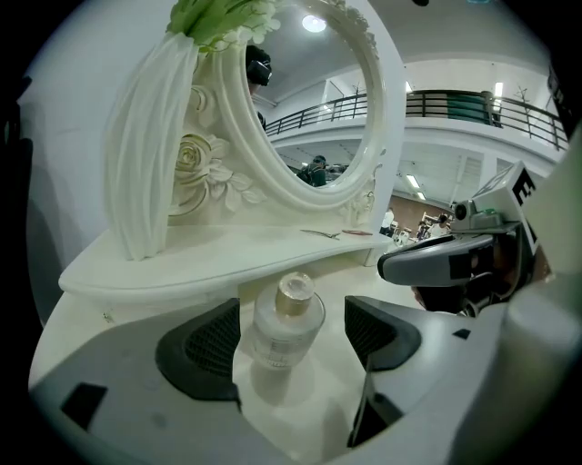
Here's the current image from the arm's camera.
The depth of pixel (200, 217) exceeds that of pixel (350, 306) by 9 centimeters.
The depth of pixel (185, 176) is 14 centimeters.
The photo places pixel (371, 197) at a depth of 47 centimeters.
The distance between the camera and pixel (352, 114) comes out to 269 centimeters.
The real-world distance between pixel (354, 232) and pixel (200, 217) is approximately 38 centimeters.
